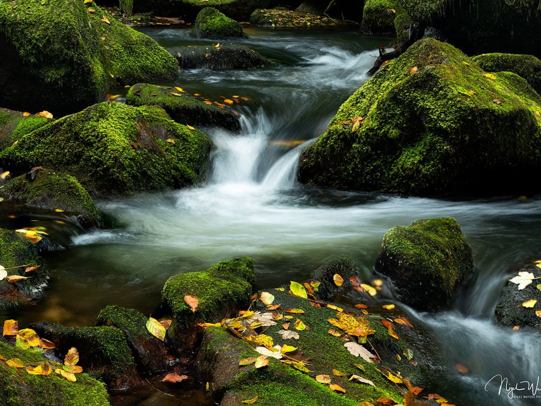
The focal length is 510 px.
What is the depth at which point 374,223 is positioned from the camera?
6029mm

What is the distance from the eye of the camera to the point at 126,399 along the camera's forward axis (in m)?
2.93

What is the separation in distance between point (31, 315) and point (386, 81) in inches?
208

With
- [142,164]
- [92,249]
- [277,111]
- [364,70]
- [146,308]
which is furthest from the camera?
[364,70]

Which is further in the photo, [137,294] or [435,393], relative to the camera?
[137,294]

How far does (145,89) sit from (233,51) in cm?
403

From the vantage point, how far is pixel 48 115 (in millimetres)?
7681

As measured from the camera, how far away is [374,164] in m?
6.69

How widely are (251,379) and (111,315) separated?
1.14m

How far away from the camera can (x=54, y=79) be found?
779 cm

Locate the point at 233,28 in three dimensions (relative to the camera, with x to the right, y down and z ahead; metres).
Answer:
(-1.05, -4.94, 14.52)

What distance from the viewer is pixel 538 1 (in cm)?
960

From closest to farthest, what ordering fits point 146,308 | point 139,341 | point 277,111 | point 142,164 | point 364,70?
point 139,341 → point 146,308 → point 142,164 → point 277,111 → point 364,70

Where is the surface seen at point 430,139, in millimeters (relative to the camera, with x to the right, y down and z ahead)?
(1913, -766, 6177)

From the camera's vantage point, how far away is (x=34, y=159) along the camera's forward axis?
20.9ft

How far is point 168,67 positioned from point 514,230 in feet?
23.3

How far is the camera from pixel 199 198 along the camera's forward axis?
675 cm

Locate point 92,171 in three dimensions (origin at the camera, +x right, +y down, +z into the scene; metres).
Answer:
(-2.17, -0.38, 6.20)

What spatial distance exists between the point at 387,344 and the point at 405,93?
3757mm

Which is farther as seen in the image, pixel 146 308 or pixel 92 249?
pixel 92 249

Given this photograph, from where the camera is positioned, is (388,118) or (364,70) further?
(364,70)

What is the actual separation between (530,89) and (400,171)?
271 cm

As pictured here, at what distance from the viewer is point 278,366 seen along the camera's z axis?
2.84 meters
